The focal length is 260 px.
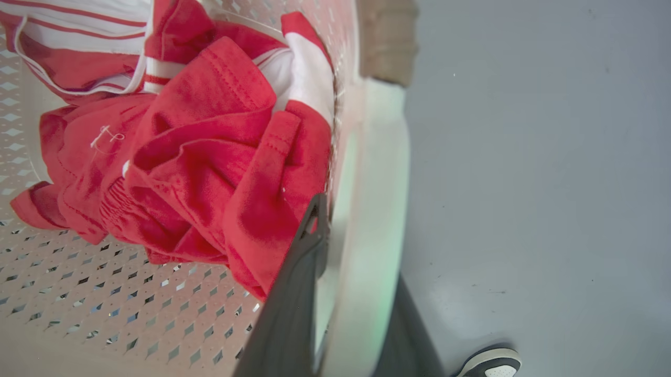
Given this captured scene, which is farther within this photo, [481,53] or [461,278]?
[461,278]

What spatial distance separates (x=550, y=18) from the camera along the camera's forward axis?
15.22 inches

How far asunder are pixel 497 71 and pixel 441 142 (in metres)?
0.142

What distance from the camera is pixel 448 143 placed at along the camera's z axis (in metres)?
0.469

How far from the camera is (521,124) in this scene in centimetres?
45.2

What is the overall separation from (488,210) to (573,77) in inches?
10.84

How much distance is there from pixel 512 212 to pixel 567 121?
7.68 inches

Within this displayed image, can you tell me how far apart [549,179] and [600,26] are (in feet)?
0.883

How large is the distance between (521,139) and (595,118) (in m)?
0.132

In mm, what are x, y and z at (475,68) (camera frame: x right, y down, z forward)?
(232, -193, 418)

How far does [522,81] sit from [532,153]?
0.137m

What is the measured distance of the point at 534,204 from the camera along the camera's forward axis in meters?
0.522

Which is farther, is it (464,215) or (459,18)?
(464,215)

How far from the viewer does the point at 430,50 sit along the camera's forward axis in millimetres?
411

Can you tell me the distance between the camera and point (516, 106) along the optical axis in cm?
44.0

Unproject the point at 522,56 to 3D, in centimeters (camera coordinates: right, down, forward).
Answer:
(30.6, -21.1, 40.8)

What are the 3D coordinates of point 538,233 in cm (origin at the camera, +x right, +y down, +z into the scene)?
(41.2, 9.7, 51.0)

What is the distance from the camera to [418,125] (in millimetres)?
458

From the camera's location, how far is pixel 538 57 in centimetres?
40.8

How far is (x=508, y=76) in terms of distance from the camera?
1.382 feet
